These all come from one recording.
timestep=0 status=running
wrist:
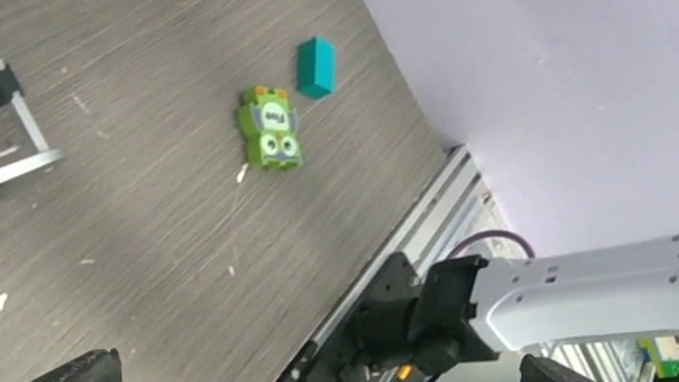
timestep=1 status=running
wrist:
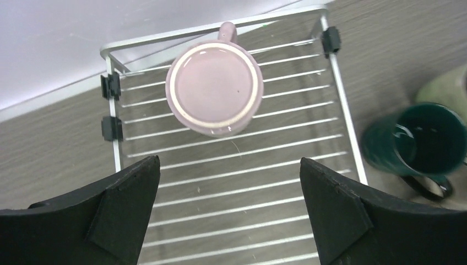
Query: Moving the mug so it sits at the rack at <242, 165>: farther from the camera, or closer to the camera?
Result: Farther
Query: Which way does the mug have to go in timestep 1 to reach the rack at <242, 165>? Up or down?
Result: Down
